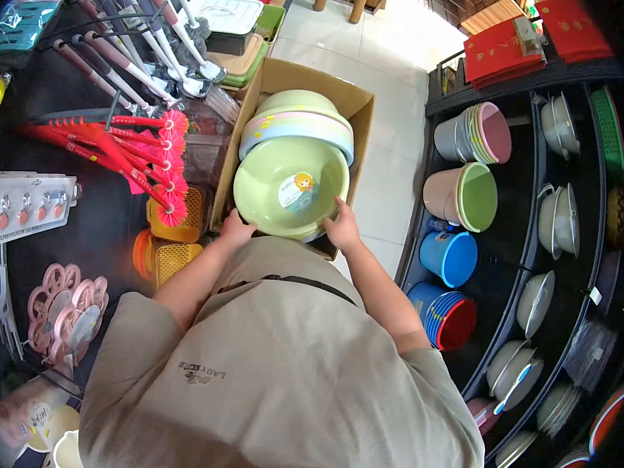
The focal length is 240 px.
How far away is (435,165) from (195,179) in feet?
5.06

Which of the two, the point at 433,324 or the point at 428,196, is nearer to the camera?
the point at 433,324

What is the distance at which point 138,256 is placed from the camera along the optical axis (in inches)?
36.02

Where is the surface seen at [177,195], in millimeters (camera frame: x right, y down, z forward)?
(-381, -112, 602)

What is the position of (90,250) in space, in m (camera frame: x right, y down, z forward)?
(-1.065, 0.076, 0.792)

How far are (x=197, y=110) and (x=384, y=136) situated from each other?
1189mm

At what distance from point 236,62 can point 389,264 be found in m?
1.63

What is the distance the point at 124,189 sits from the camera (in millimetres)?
833

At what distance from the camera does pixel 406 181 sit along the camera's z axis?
163.2 centimetres

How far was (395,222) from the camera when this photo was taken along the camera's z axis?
1.67m

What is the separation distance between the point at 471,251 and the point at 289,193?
1270 millimetres

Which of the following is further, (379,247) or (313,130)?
(379,247)

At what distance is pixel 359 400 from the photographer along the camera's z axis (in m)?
0.19

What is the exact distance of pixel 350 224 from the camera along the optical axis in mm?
573

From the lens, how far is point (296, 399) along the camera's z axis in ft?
0.59

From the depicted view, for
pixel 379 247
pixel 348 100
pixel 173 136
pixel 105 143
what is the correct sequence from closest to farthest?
pixel 105 143 → pixel 173 136 → pixel 348 100 → pixel 379 247

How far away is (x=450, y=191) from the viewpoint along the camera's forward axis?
3.917 feet

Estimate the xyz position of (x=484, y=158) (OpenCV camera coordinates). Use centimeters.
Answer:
(102.4, -44.2, 109.7)

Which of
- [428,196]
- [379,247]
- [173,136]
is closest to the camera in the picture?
[173,136]

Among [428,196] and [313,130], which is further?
[428,196]

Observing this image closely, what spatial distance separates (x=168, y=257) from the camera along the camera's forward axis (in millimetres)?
905

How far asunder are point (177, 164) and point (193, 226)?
39.0 cm

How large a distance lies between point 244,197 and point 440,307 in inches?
49.77
